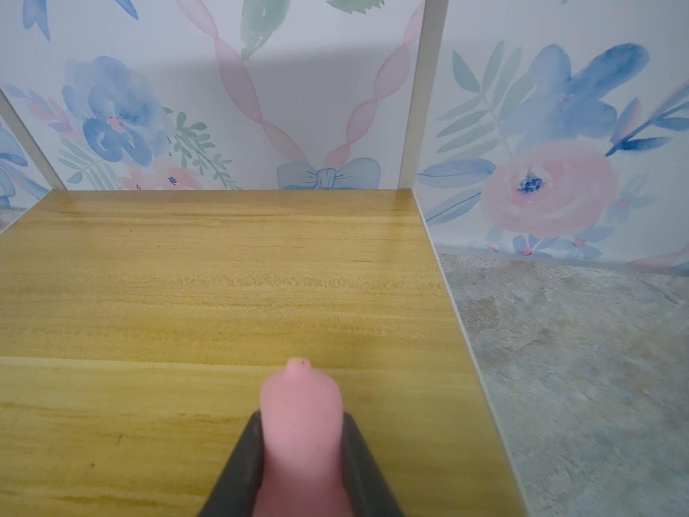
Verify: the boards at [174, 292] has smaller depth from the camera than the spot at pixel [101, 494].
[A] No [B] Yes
[A] No
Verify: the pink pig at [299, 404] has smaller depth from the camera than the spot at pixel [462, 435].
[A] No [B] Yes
[B] Yes
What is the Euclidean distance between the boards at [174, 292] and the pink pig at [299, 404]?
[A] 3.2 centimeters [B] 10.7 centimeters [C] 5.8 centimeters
[B] 10.7 centimeters
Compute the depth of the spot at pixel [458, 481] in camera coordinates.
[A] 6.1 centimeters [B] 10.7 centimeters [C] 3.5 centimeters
[B] 10.7 centimeters
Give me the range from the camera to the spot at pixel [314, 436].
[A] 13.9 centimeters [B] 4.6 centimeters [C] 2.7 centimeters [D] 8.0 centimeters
[D] 8.0 centimeters
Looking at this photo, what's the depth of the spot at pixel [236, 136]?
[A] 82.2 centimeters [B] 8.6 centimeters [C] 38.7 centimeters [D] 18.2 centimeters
[C] 38.7 centimeters
